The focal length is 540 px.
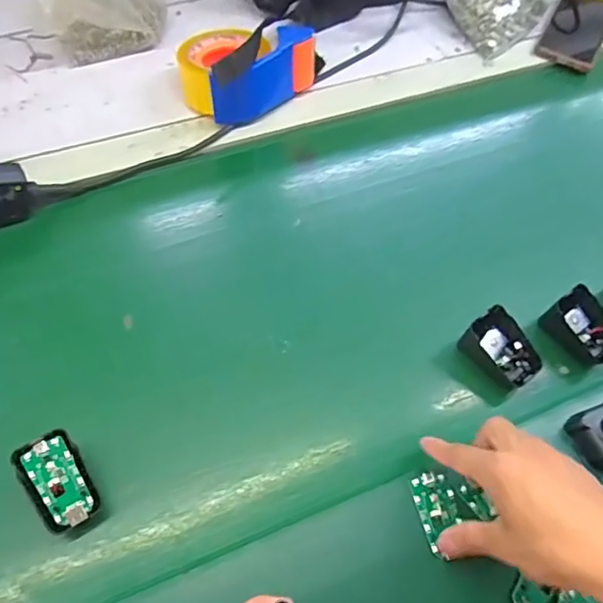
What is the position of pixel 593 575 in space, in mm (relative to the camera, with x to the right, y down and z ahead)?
(160, 152, 297)

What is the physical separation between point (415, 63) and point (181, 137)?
34.4 cm

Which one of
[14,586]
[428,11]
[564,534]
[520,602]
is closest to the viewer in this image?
[564,534]

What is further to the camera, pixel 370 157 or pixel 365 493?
pixel 370 157

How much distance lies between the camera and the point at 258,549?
39.4 cm

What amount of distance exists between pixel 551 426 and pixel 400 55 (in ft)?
1.746

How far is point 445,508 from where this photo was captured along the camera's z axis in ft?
1.371

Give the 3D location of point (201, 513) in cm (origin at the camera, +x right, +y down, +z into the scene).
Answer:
(-7.7, 16.4, 39.6)

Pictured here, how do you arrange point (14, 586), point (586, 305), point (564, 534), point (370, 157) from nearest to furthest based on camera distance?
point (564, 534)
point (14, 586)
point (586, 305)
point (370, 157)

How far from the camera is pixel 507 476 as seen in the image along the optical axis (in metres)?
0.343

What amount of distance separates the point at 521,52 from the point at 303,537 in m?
0.693

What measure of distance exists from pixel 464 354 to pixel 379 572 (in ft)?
0.679

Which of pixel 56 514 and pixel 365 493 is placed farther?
pixel 365 493

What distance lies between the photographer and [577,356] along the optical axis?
0.512 metres

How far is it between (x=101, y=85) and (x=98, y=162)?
149 mm

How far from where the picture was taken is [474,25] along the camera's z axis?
759mm

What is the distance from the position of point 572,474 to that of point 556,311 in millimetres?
195

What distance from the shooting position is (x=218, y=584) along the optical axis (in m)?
0.375

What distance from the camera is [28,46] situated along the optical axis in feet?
2.259

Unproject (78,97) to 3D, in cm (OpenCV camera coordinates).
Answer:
(-26.6, -24.1, 63.9)

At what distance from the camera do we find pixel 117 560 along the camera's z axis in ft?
1.223

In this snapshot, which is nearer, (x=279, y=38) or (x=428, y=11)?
(x=279, y=38)

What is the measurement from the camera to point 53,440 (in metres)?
0.382
